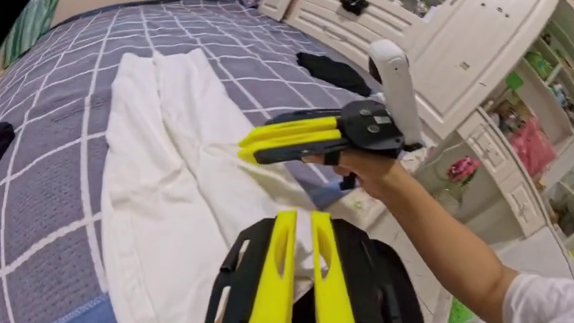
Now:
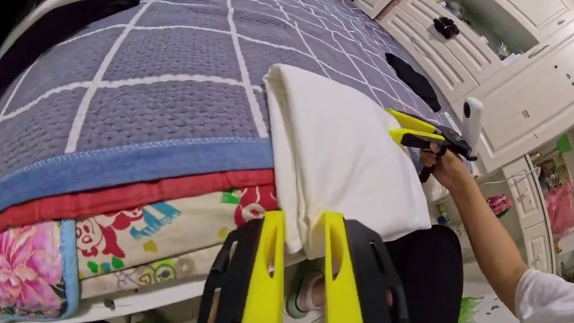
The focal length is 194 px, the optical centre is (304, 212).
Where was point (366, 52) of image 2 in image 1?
[266, 64]
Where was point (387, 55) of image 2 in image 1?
[299, 55]
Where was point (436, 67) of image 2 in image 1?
[357, 48]
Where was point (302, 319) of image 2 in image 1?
out of view
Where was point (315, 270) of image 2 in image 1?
hidden
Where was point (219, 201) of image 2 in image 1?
out of view
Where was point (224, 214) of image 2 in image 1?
out of view
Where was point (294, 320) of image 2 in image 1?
out of view
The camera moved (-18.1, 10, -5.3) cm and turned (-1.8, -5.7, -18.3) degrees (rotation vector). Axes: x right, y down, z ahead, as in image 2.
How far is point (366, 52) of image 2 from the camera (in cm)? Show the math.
Same point in image 1: (266, 64)
Lens distortion: too large to triangulate
Depth by eye ≈ 70.1 cm
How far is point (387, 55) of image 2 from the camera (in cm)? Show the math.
Same point in image 1: (299, 55)
Lens distortion: too large to triangulate
Depth by eye ≈ 92.7 cm
